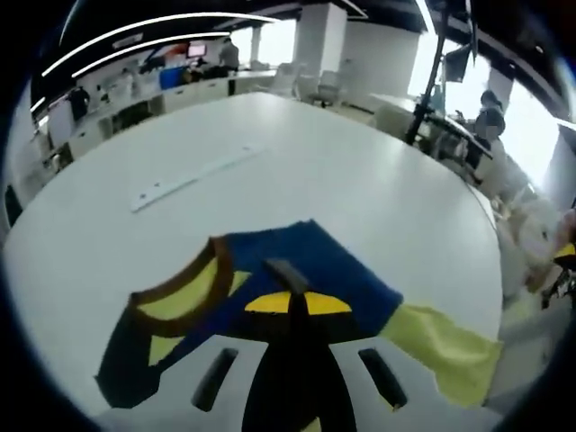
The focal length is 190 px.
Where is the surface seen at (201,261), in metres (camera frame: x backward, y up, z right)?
(-0.185, -0.054, -0.103)

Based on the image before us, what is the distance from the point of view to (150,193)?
10.00 inches

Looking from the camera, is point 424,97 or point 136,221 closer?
point 136,221

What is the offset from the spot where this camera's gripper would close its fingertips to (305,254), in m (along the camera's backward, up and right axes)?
(-0.085, 0.003, 0.013)

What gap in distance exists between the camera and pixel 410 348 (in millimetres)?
131

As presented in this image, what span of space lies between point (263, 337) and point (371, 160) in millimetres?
426

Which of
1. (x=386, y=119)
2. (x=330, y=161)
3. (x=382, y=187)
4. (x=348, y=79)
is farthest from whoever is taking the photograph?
(x=348, y=79)

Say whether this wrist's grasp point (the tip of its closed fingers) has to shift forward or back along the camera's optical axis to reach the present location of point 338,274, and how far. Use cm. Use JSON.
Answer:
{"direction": "forward", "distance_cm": 6.6}

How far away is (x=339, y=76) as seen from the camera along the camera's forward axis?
286.9cm

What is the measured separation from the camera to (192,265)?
0.590ft

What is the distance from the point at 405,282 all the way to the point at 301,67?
235.8 centimetres

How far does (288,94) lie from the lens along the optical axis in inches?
77.26

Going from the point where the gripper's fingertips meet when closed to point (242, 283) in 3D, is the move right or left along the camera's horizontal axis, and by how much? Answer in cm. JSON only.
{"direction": "left", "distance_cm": 5.0}

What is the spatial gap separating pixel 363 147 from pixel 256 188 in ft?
1.046

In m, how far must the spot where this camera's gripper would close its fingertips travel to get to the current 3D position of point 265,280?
0.065

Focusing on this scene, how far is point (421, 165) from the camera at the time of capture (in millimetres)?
446

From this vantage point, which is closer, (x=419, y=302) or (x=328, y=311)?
(x=328, y=311)

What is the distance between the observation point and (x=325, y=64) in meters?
3.040

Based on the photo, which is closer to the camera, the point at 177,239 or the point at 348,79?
the point at 177,239

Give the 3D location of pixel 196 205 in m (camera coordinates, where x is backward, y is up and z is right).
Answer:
(-0.249, 0.009, -0.143)

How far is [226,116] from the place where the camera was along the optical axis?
1.796ft

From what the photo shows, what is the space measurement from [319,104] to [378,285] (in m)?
3.719

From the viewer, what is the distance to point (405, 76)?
2.918 m

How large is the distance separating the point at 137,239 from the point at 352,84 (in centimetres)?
512.0

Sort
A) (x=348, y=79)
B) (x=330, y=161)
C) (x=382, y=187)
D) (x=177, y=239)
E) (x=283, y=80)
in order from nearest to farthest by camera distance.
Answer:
(x=177, y=239)
(x=382, y=187)
(x=330, y=161)
(x=283, y=80)
(x=348, y=79)

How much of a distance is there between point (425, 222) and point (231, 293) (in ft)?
1.014

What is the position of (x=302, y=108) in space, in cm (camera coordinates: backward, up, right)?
(-68.3, 41.1, 2.8)
